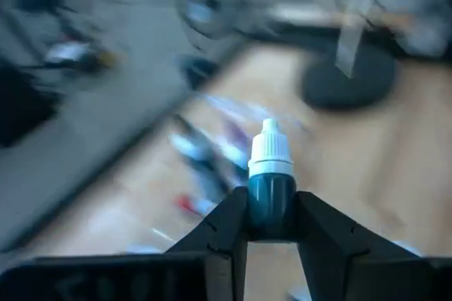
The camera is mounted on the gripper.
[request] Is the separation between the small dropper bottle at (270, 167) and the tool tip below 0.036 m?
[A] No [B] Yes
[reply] B
